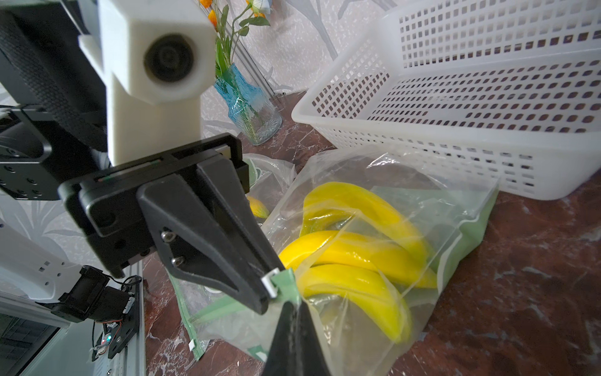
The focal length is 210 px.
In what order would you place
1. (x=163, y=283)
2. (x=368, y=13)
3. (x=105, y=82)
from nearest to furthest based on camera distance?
(x=105, y=82) → (x=368, y=13) → (x=163, y=283)

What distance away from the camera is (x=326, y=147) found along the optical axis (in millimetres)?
429

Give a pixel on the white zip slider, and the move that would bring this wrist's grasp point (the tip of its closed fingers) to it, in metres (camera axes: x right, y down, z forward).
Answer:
[270,283], offset (-0.011, -0.010, 0.003)

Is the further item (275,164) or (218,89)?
(218,89)

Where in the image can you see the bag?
[455,208]

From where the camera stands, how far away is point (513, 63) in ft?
0.919

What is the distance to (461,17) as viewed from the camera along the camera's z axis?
0.985 feet

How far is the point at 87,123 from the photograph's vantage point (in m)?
0.144

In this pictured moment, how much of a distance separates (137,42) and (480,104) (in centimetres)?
36.5

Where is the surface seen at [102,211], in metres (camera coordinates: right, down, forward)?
(-0.089, 0.009, 0.099)

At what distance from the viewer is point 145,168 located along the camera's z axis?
0.117 meters

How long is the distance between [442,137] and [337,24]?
48.3 cm

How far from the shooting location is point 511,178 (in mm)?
176

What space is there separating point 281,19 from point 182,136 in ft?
2.063

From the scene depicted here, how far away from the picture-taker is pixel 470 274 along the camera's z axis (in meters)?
0.187

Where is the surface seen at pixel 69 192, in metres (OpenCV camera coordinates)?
(-0.105, 0.001, 0.099)

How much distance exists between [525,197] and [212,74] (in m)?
0.277

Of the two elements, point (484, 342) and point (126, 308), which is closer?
point (484, 342)

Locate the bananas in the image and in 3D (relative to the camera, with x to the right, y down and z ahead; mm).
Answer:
[351, 254], at (50, 52, 183)

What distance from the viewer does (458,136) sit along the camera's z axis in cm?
15.1
